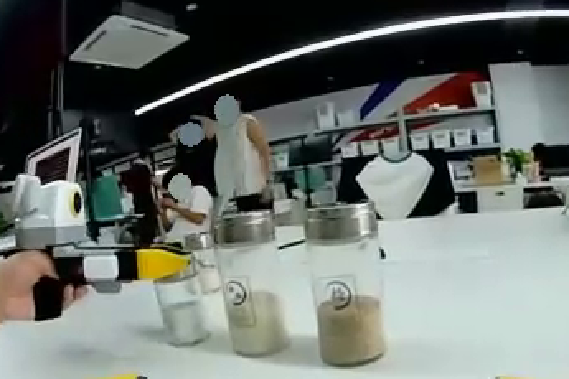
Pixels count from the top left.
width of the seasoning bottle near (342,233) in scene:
5 centimeters
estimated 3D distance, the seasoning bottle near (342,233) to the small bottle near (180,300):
18 centimeters
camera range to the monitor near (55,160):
72 centimeters
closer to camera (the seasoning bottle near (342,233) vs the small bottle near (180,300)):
The seasoning bottle
